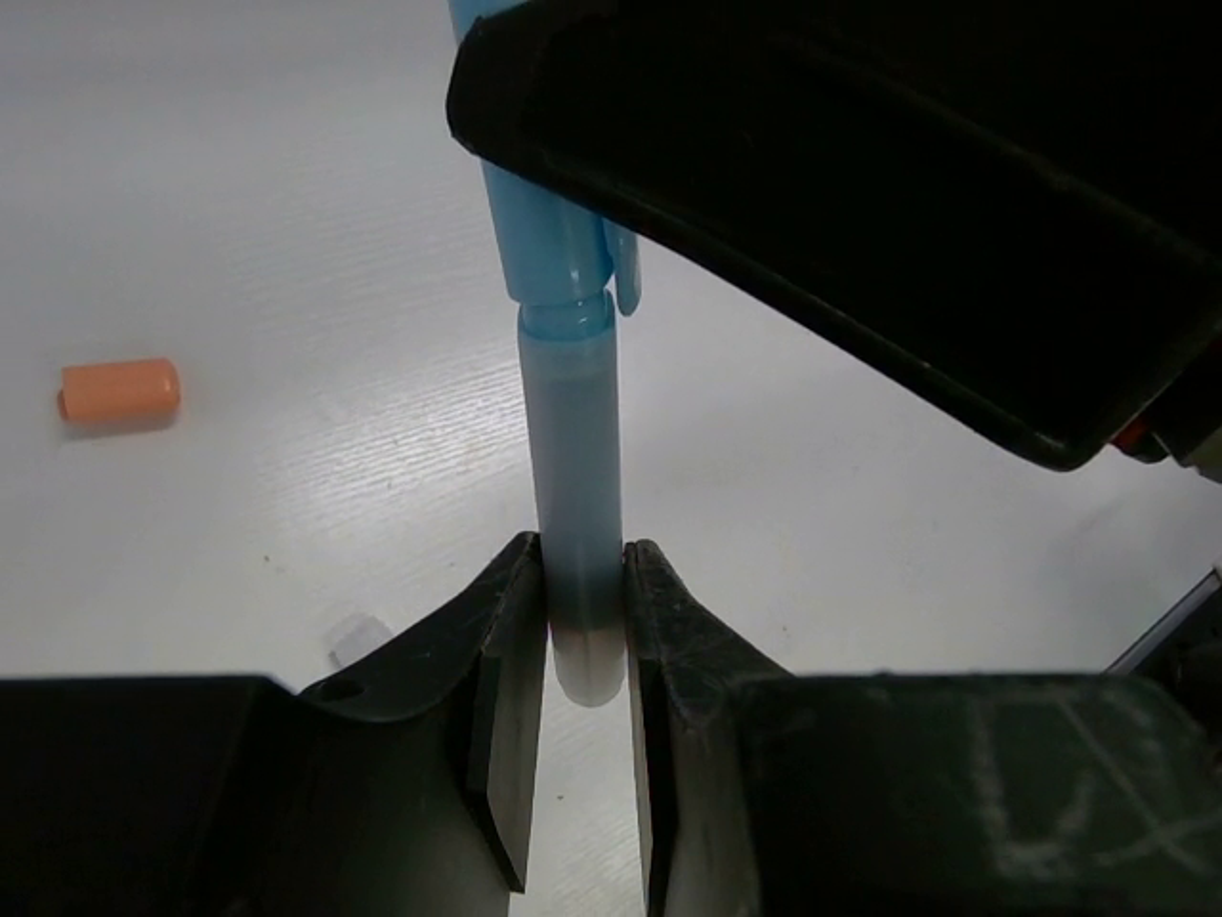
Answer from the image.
**Hey, how wide's the small orange stub seen at <104, 392> (centimeters)? Digits only.**
2.3

**Depth reading at the light-blue marker seen at <562, 253> (centimeters)? Digits only.**
10.1

**Camera-to-small orange stub seen at <104, 392> range (centimeters)? Digits only.**
29.8

